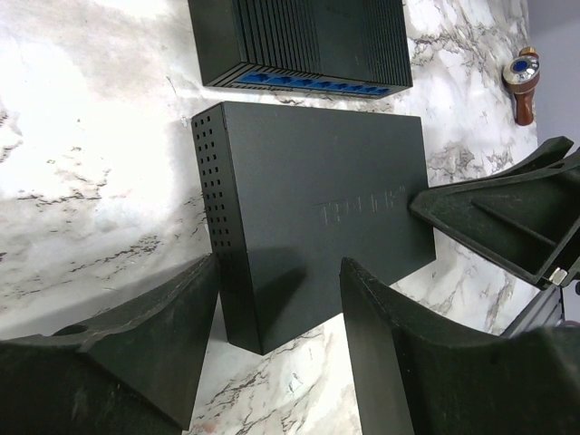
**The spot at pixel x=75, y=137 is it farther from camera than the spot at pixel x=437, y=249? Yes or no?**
No

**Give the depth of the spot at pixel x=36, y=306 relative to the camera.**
11.0 cm

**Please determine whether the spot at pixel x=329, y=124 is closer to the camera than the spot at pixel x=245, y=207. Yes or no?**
No

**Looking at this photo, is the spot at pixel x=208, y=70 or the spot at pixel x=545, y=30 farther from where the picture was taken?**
The spot at pixel x=545, y=30

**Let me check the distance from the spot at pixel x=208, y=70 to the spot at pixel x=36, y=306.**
10.8 cm

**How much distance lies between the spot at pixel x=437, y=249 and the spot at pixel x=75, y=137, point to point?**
27.6 cm

